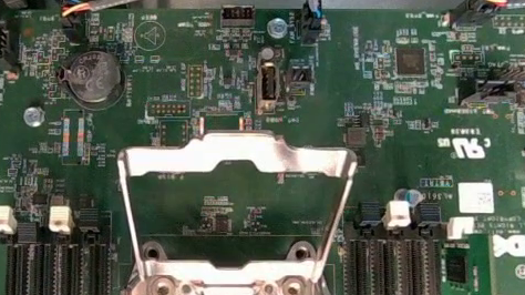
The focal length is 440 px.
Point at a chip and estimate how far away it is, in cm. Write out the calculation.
Pixel: (410, 58)
Opposite edges: (395, 61), (424, 61)
Size in the image = 424 - 395 = 29 px
Real size ≈ 1.1 cm
Distance from the camera = focal length * real size / size in the image = 440 * 1.1 / 29 = 16.7 cm
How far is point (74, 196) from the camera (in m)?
0.166
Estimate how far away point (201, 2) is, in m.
0.188
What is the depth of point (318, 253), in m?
0.158
